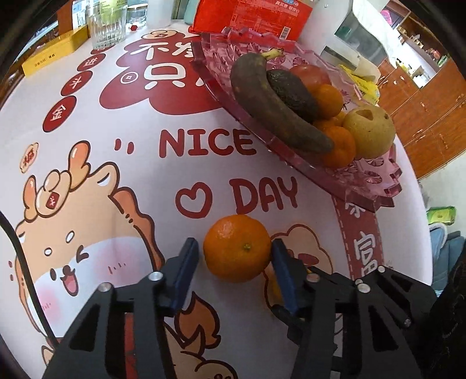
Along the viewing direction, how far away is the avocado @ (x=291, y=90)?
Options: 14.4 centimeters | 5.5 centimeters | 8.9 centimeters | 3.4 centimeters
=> 14.4 centimeters
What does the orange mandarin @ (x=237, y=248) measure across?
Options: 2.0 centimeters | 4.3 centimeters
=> 4.3 centimeters
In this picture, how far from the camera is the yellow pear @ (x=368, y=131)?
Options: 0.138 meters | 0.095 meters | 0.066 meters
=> 0.138 meters
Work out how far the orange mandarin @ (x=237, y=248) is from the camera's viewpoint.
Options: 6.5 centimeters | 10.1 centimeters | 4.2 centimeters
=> 10.1 centimeters
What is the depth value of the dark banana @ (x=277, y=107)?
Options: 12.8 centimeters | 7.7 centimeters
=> 12.8 centimeters
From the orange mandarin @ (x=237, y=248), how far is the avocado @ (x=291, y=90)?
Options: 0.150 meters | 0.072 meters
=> 0.150 meters
